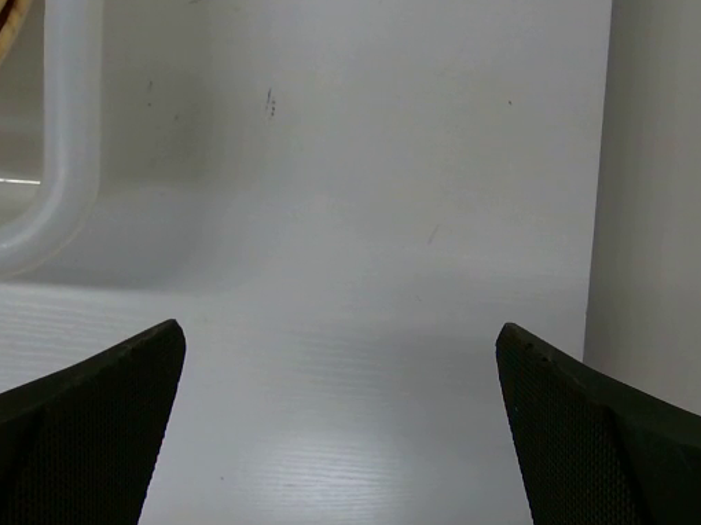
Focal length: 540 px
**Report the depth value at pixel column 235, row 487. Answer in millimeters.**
332 mm

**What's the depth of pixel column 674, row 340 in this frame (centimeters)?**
38.4 cm

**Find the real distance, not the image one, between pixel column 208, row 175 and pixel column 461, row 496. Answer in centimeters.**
26.7 cm

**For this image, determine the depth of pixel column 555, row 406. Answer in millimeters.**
103 mm

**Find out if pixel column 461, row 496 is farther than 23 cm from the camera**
Yep

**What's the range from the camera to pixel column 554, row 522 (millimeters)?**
104 mm

